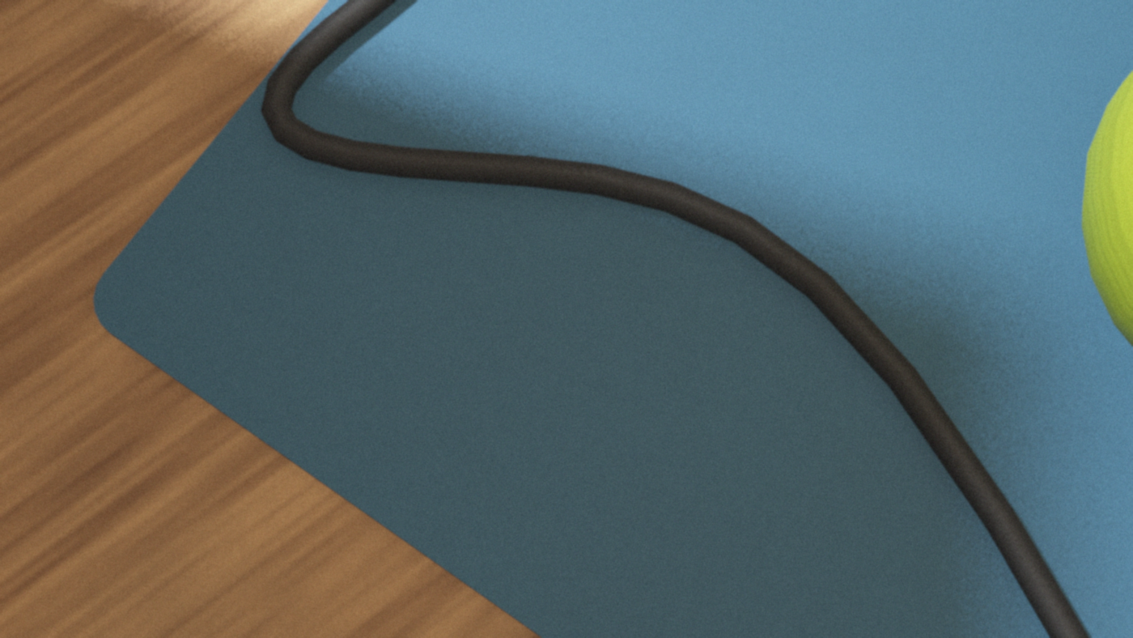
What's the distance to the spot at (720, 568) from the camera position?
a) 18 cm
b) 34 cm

b

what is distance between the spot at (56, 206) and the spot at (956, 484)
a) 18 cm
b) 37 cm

a

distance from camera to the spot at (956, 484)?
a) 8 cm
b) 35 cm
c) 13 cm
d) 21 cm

b

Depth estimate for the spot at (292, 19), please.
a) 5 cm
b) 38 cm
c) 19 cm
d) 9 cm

b

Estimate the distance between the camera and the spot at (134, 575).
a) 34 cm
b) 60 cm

a

